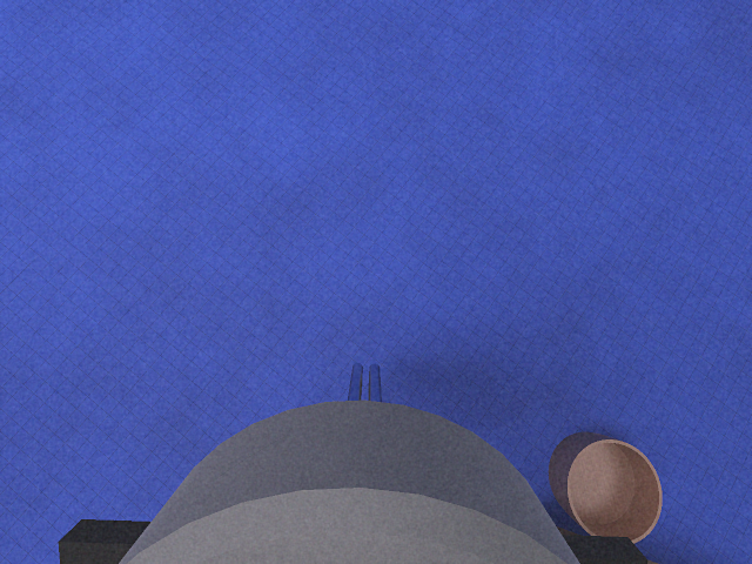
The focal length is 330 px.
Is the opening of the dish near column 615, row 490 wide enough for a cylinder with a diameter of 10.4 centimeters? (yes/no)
No.
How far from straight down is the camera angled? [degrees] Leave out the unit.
10
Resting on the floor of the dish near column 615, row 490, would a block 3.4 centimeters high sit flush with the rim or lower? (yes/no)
No.
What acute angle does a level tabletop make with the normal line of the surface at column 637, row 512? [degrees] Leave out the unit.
3
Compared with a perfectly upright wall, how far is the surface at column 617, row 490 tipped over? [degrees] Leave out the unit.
90
